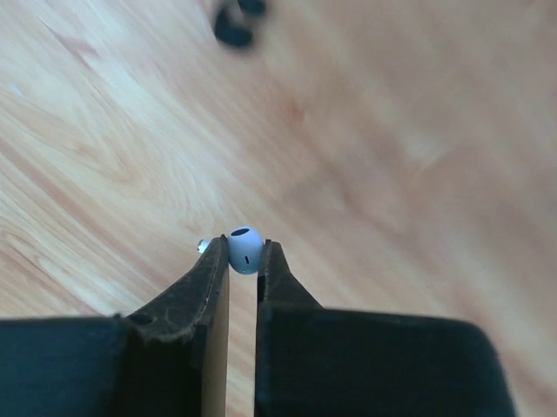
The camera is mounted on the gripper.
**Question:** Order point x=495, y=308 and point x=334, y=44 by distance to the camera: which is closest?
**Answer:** point x=334, y=44

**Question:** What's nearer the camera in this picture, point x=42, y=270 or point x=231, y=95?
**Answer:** point x=231, y=95

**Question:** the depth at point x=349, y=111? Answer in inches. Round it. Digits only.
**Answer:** 7

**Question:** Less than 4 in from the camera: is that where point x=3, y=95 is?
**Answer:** no

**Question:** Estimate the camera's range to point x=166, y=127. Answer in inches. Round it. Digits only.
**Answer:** 8

